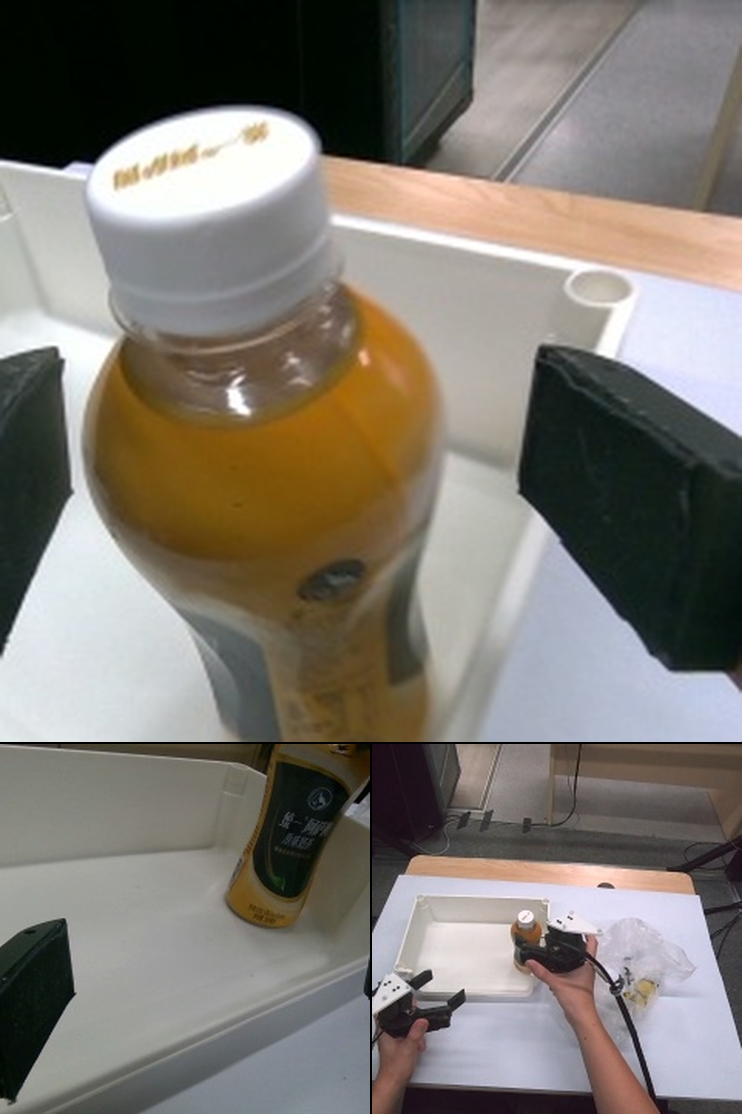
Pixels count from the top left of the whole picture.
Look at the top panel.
Compute the depth of the spot at pixel (654, 211) in camera coordinates.
(A) 21.2 centimetres
(B) 40.4 centimetres
(C) 11.1 centimetres
(D) 5.9 centimetres
(B)
Estimate depth: the spot at pixel (725, 127).
(A) 739.8 centimetres
(B) 137.5 centimetres
(C) 422.2 centimetres
(D) 241.0 centimetres
(B)
In this picture, how far from the camera is the bottle at (269, 465)?
(A) 28.3 centimetres
(B) 7.4 centimetres
(C) 14.5 centimetres
(B)
What's the depth of the spot at pixel (622, 449) in this frame?
(A) 4.2 centimetres
(B) 16.3 centimetres
(C) 32.2 centimetres
(D) 8.3 centimetres
(D)
Give me the depth of the spot at pixel (162, 372).
(A) 4.7 centimetres
(B) 7.4 centimetres
(C) 1.9 centimetres
(D) 3.0 centimetres
(B)
